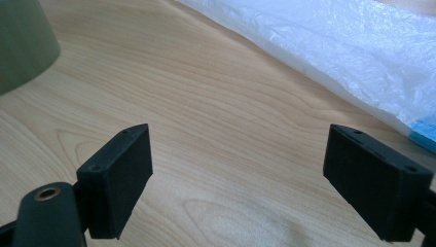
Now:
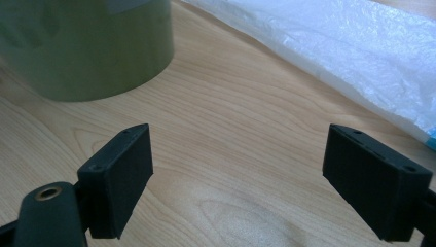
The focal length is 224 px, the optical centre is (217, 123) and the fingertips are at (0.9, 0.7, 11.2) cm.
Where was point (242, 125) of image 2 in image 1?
[227, 122]
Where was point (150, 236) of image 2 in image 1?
[133, 237]
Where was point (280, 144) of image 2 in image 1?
[265, 141]
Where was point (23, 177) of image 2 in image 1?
[3, 182]
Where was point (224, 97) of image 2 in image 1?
[210, 95]
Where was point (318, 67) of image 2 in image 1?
[304, 63]
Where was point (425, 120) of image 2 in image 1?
[406, 114]
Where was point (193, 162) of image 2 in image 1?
[177, 161]
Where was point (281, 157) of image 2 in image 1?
[266, 155]
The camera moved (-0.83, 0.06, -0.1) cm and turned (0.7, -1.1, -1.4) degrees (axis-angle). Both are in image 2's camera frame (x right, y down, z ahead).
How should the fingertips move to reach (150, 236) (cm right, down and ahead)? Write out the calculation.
Same point in image 1: (133, 237)
Lens distortion: small
Corrected for the turn = (133, 237) rotated by (-0.7, 1.1, 1.4) degrees = (135, 238)
Shift in x = 135 - 150 = -15 px
Pixels from centre = 135 - 217 = -82 px
Depth = (focal length * move right - pixels from centre * move ahead) / shift = (224 * (-0.83) - (-82) * (-0.1)) / (-15) = (-185.92 - 8.2) / (-15) = -194.12 / (-15) = 12.9 cm
Right of the camera = (x - centre x) * depth / focal length = (150 - 217) * 12.9 / 224 = -3.9 cm
Down from the camera = (y - centre y) * depth / focal length = (236 - 123) * 12.9 / 224 = 6.5 cm
From the fingertips = (right, down, depth) - fingertips = (-3.9, 6.5, 12.9) - (0.9, 0.7, 11.2) = (-4.8, 5.8, 1.7) cm
Is that point where the fingertips would close? no
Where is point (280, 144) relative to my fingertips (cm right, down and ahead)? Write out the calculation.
Same point in image 1: (265, 141)
Lens distortion: small
Corrected for the turn = (265, 141) rotated by (-0.7, 1.1, 1.4) degrees = (269, 145)
Shift in x = 269 - 280 = -11 px
Pixels from centre = 269 - 217 = 52 px
Depth = (focal length * move right - pixels from centre * move ahead) / shift = (224 * (-0.83) - 52 * (-0.1)) / (-11) = (-185.92 - (-5.2)) / (-11) = -180.72 / (-11) = 16.4 cm
Right of the camera = (x - centre x) * depth / focal length = (280 - 217) * 16.4 / 224 = 4.6 cm
Down from the camera = (y - centre y) * depth / focal length = (144 - 123) * 16.4 / 224 = 1.5 cm
From the fingertips = (right, down, depth) - fingertips = (4.6, 1.5, 16.4) - (0.9, 0.7, 11.2) = (3.7, 0.8, 5.2) cm
Is that point where the fingertips would close? no
